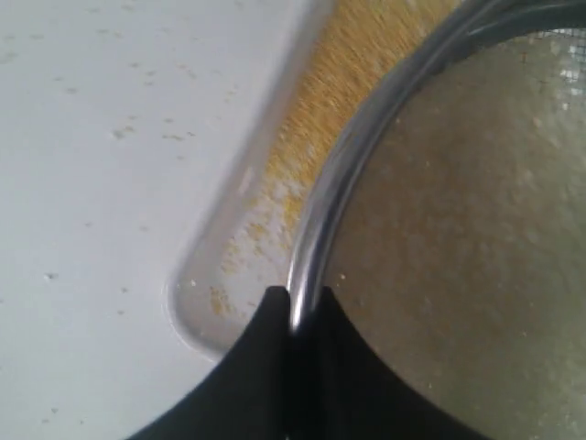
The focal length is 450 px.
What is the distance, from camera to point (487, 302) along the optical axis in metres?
0.157

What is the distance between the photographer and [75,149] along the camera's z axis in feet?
0.646

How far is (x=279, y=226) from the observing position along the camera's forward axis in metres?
0.220

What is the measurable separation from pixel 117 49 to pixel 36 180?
0.066m

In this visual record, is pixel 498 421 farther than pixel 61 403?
No

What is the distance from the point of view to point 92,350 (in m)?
0.205

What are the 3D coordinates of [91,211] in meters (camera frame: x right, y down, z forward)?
(-0.089, 0.005, 0.200)

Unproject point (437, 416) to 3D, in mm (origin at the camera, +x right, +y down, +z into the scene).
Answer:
(20, 30, 64)

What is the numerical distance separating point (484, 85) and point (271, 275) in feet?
0.418

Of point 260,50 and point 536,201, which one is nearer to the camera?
point 536,201

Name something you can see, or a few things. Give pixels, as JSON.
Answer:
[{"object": "sieve", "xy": [341, 179]}]

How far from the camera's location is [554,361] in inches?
6.35

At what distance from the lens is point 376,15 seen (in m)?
0.222

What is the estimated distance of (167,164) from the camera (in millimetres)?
207

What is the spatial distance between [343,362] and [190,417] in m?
0.029

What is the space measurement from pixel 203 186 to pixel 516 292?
0.448 feet

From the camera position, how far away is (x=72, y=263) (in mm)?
200

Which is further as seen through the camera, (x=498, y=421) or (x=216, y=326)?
(x=216, y=326)
